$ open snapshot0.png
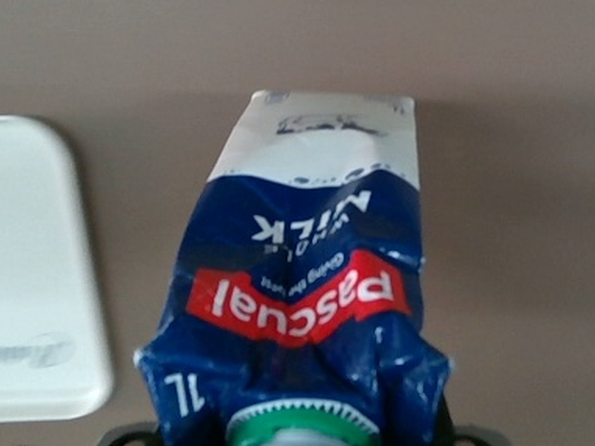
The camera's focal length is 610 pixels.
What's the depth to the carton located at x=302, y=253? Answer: It's about 14.0 cm away.
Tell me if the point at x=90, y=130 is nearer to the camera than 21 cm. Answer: no
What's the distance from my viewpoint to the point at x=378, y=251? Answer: 12.7 cm.
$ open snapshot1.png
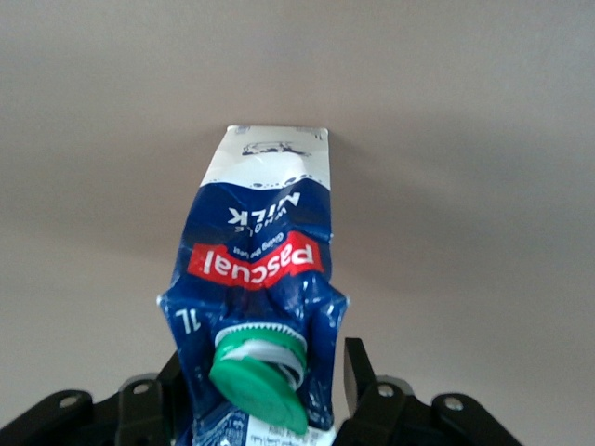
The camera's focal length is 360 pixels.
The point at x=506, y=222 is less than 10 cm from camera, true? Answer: no
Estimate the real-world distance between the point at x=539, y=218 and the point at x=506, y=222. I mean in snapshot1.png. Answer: Roughly 2.8 cm in a straight line.
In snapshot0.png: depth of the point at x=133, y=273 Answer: That's 41.8 cm.
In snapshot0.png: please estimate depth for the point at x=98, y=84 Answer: That's 37.5 cm.
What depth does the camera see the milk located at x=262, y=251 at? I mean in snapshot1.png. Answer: 13.2 cm or so.
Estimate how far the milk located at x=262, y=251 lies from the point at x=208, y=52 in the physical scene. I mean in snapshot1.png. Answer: Just about 18.3 cm.
